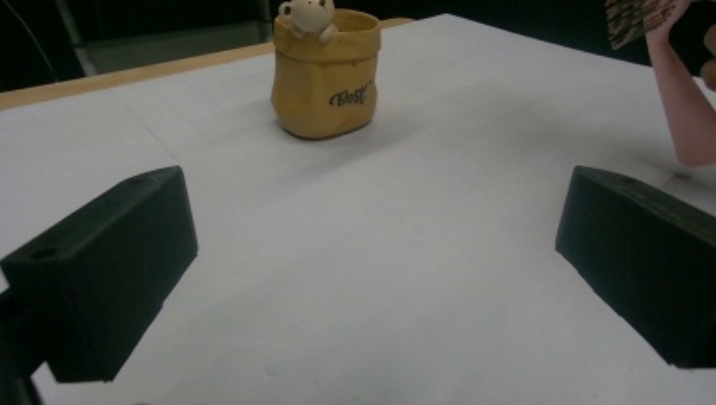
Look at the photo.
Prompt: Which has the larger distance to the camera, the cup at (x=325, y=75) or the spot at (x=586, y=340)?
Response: The cup at (x=325, y=75) is further away.

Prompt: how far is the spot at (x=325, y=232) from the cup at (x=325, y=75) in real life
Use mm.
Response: Somewhere around 114 mm.

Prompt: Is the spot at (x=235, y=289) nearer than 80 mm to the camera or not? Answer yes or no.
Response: No.

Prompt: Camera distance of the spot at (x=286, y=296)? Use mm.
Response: The depth is 174 mm.

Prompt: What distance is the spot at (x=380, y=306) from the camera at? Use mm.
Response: That's 172 mm.

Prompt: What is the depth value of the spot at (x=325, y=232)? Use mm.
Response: Approximately 208 mm.

